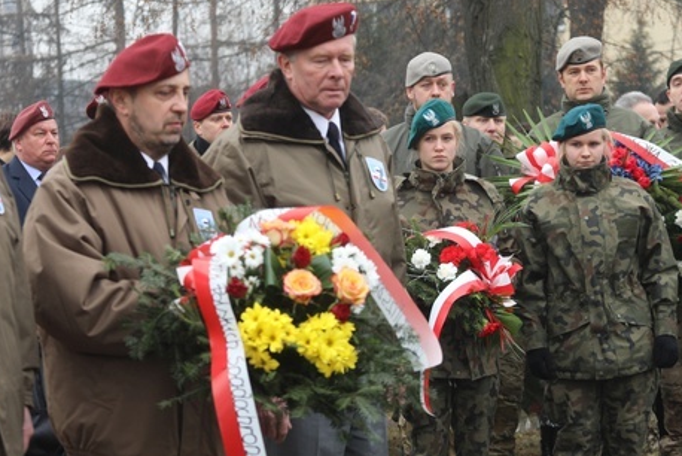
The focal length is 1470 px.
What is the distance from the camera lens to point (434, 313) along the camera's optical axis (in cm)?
698

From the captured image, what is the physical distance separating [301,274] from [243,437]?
525 mm

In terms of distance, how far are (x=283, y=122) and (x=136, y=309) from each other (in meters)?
1.34

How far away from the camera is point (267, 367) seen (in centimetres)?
450

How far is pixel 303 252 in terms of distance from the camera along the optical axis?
4646 mm

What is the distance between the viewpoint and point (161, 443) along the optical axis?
4.70m

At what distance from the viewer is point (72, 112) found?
31.8 m

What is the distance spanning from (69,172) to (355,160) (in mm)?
1379

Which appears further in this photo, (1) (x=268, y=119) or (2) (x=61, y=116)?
(2) (x=61, y=116)

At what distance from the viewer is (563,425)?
24.9 feet

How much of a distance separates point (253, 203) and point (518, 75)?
832 cm

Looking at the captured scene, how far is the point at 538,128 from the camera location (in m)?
9.13

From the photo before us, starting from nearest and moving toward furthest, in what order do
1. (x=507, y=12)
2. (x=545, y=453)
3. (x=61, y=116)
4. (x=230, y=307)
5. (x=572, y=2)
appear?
(x=230, y=307) → (x=545, y=453) → (x=507, y=12) → (x=572, y=2) → (x=61, y=116)

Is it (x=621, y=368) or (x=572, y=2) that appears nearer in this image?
(x=621, y=368)

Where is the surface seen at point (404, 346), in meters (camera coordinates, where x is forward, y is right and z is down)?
(4.89, 0.21, 0.39)

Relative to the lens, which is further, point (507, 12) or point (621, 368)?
point (507, 12)

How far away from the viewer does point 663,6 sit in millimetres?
18522

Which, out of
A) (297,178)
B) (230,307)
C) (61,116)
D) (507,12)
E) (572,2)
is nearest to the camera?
(230,307)

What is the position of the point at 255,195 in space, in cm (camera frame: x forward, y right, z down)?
(560, -33, -12)

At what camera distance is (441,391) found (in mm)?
7590

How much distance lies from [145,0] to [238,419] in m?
10.1

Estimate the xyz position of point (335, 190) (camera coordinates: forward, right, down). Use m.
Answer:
(5.69, -0.02, -0.15)

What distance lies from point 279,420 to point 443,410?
2.93 m
